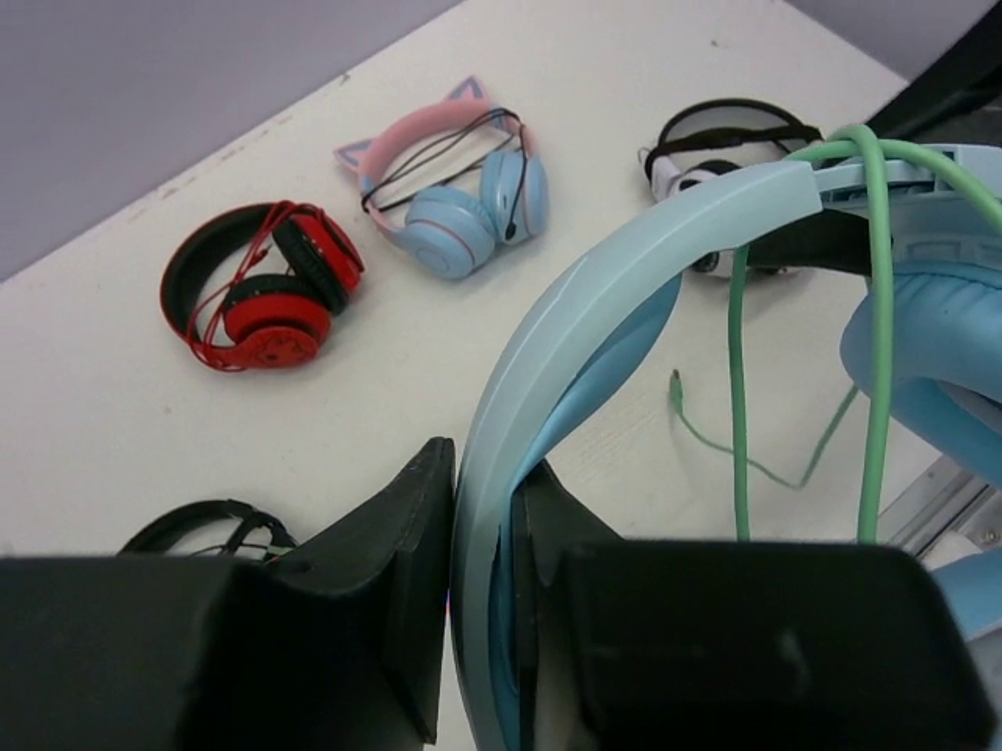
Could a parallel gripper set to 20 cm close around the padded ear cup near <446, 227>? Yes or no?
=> Yes
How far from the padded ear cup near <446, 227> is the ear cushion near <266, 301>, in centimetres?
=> 15.7 cm
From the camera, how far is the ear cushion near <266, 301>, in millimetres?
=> 485 mm
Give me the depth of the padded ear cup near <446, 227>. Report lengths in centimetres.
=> 51.2 cm
